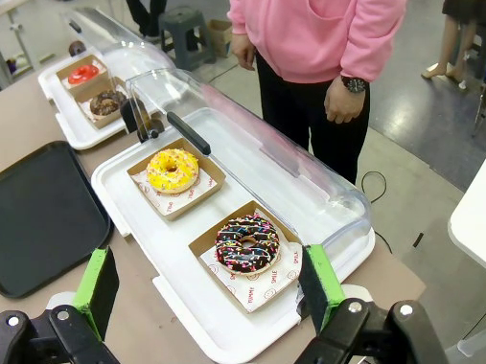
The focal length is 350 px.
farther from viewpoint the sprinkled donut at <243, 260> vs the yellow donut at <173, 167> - The yellow donut
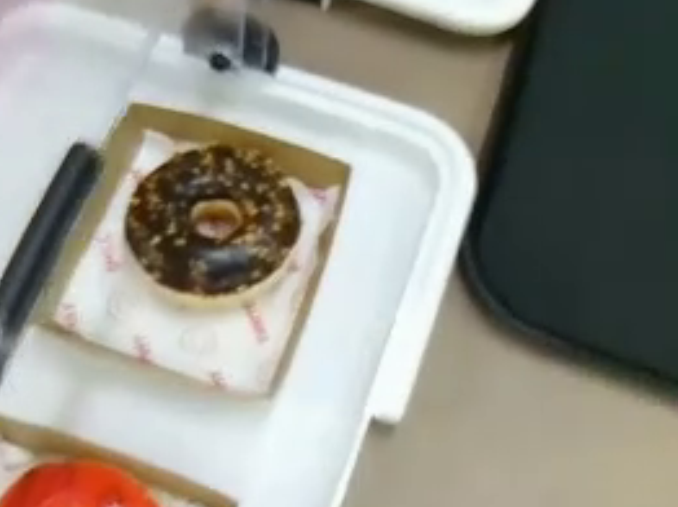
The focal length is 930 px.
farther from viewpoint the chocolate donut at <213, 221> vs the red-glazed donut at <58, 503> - The chocolate donut
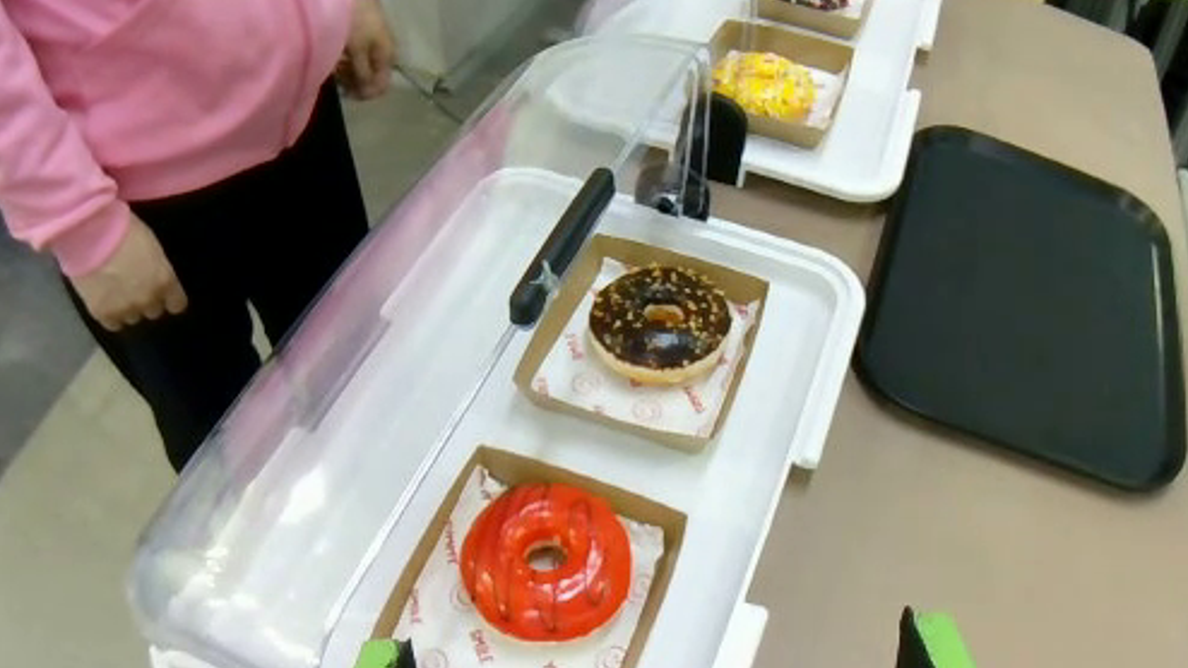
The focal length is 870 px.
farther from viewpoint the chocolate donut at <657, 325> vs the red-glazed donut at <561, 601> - The chocolate donut
